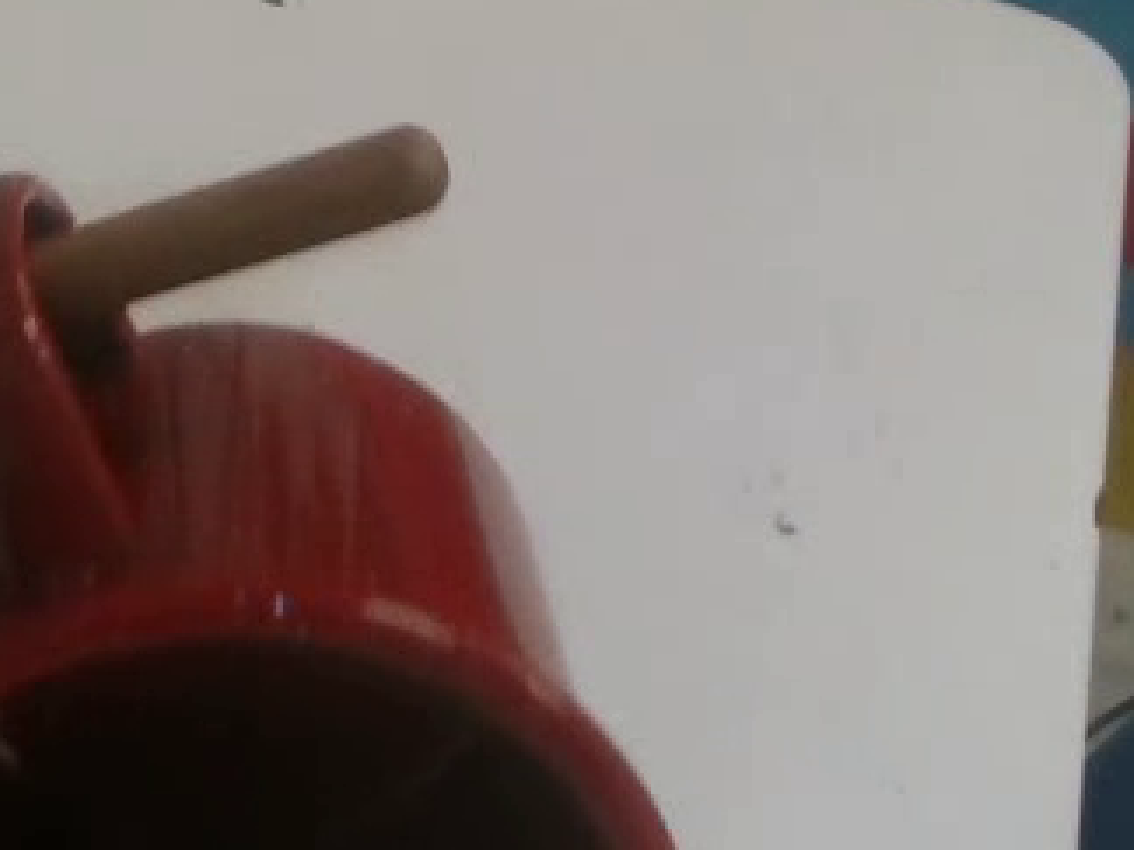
**Question:** From end to end, how long is the wooden peg?
**Answer:** 0.045 m

**Question:** Which is the more distant of the red mug and the wooden peg?
**Answer:** The red mug

